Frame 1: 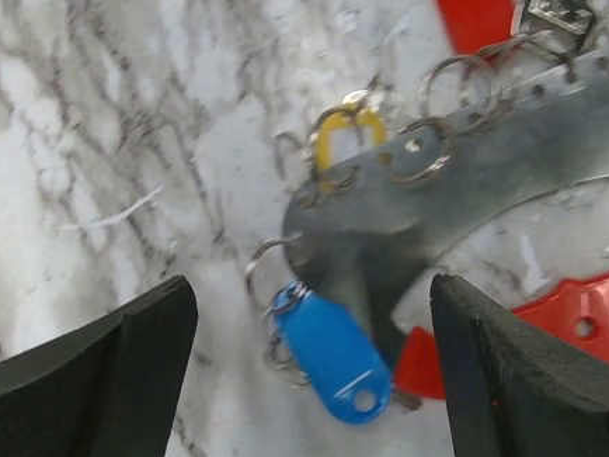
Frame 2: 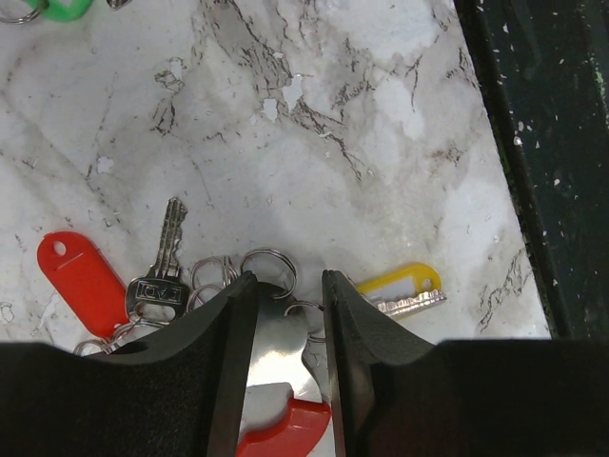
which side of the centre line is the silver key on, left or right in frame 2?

left

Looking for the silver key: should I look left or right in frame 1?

right

